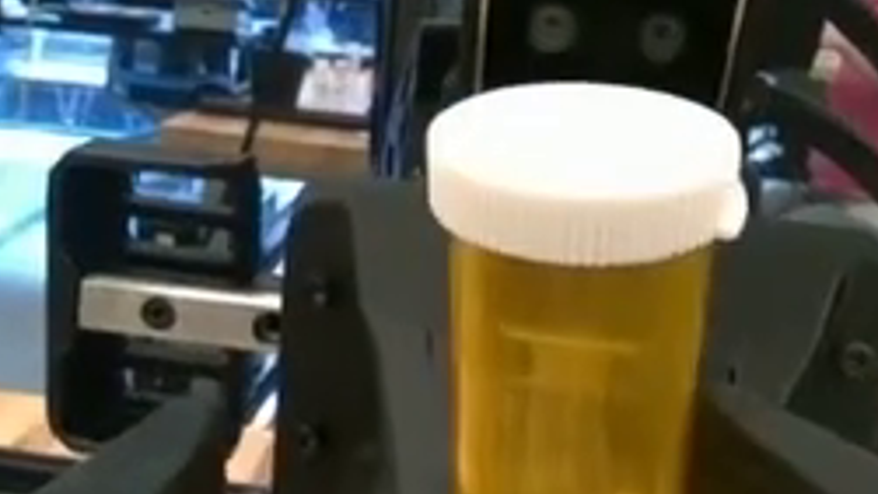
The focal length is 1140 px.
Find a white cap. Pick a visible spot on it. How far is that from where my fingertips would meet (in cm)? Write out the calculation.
Where the fingertips would meet: pixel (452, 444), depth ~ 11.0 cm
White cap: pixel (582, 169), depth ~ 9.5 cm
Forward = object depth - fingertip depth = 9.5 - 11.0 = -1.5 cm
Right of the fingertips ~ 1.0 cm
Down from the fingertips ~ -2.5 cm
Distance = sqrt(forward**2 + right**2 + down**2) = sqrt((-1.5)**2 + 1.0**2 + (-2.5)**2) = 3.1 cm
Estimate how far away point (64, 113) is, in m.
4.245
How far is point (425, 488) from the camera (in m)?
0.125
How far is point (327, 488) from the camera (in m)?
0.177
